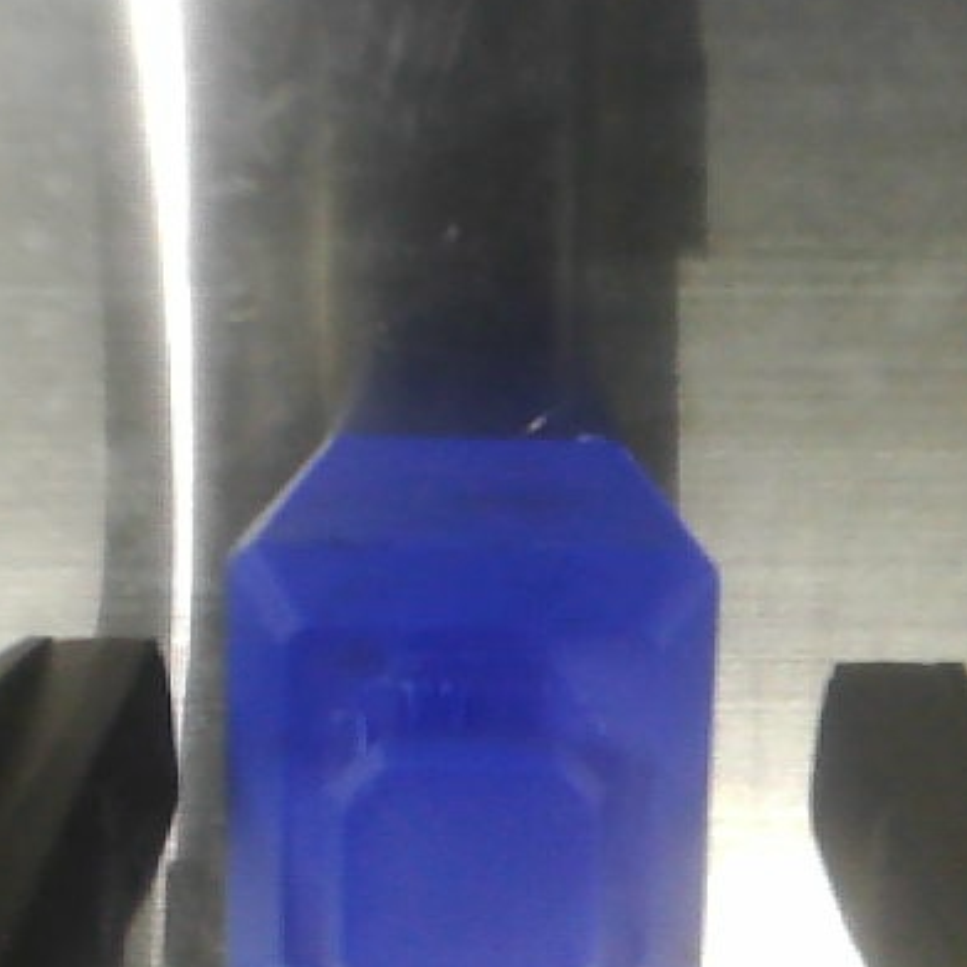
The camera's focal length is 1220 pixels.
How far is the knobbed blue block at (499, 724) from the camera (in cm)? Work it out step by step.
Real size ≈ 4.2 cm
Edges: (230, 719), (708, 728)
Size in the image = √((708 - 230)² + (728 - 719)²) = 478 px
Distance from the camera = focal length · real size / size in the image = 1220 · 4.2 / 478 = 10.7 cm
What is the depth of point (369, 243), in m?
0.17
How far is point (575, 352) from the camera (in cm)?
17.0
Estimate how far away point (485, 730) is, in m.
0.10
